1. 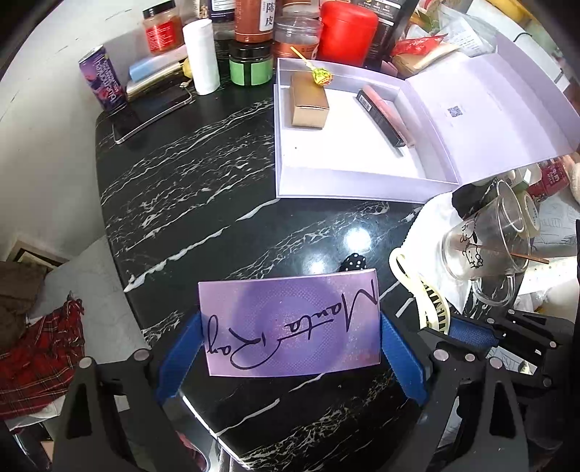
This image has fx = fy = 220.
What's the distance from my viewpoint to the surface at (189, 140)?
0.253 m
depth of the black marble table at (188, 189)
0.234 m
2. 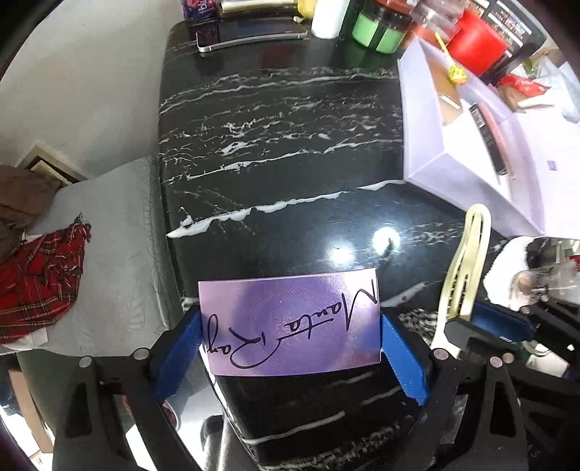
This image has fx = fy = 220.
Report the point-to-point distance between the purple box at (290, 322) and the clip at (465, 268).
0.110 m
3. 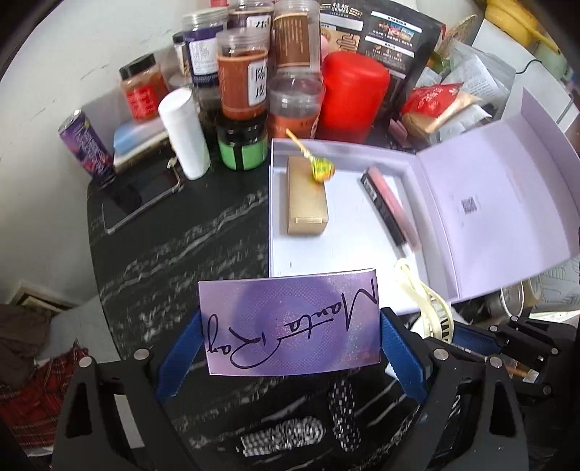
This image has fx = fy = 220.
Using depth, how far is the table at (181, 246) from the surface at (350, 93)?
0.303 m
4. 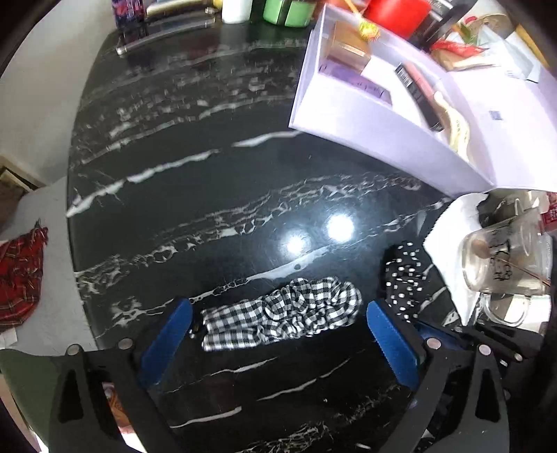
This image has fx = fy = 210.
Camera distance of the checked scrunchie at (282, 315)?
0.108 m
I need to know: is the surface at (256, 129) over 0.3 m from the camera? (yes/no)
no
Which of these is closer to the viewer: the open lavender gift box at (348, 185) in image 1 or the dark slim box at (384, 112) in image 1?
the open lavender gift box
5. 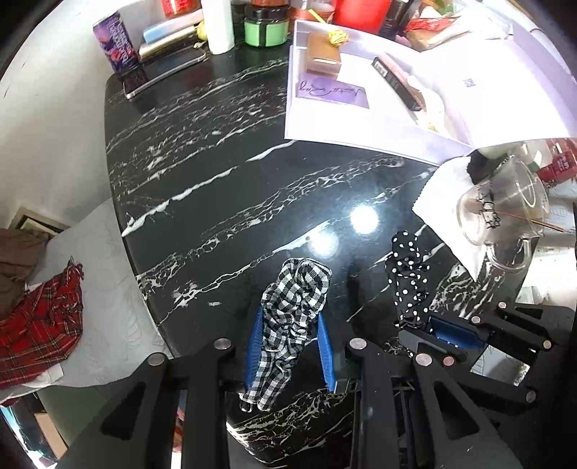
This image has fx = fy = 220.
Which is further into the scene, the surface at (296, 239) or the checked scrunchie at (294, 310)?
the surface at (296, 239)
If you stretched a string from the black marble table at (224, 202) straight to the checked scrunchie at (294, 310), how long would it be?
0.134 m
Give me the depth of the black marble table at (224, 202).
0.198 m
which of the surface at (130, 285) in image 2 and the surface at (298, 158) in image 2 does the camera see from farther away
the surface at (130, 285) in image 2
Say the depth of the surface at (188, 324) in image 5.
0.175 m
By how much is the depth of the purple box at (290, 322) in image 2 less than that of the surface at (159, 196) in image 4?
0.030 m
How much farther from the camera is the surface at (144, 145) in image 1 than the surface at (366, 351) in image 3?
0.151 m
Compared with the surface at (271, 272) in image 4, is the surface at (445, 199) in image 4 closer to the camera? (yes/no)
no
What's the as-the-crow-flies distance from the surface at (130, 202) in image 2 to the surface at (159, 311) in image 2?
0.260 m
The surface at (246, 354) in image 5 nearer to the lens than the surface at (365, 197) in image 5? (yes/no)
yes
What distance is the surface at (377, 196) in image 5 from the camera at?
0.212 m
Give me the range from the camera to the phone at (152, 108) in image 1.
0.264 m
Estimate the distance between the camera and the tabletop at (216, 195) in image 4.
0.136 m
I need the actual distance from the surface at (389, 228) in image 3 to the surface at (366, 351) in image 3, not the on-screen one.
0.225 m
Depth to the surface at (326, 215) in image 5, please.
0.204 m
